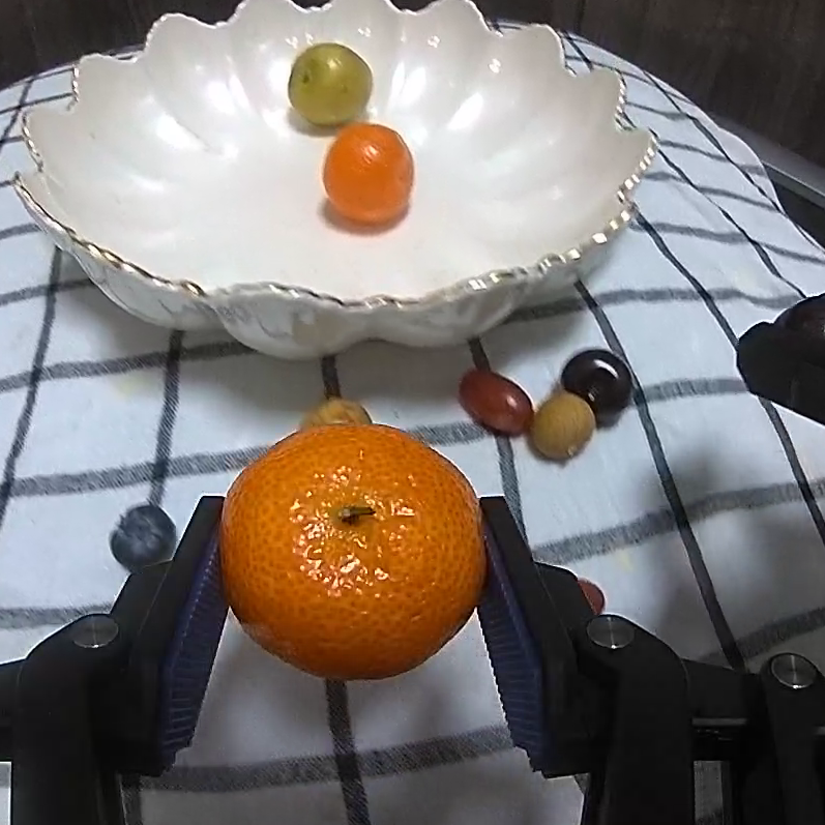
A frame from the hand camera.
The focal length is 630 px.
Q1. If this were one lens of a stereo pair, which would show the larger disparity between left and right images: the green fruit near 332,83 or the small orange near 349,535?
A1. The small orange

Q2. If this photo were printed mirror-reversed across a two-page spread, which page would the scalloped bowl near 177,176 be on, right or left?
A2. Right

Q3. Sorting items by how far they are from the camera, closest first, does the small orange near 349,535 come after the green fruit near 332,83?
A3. No

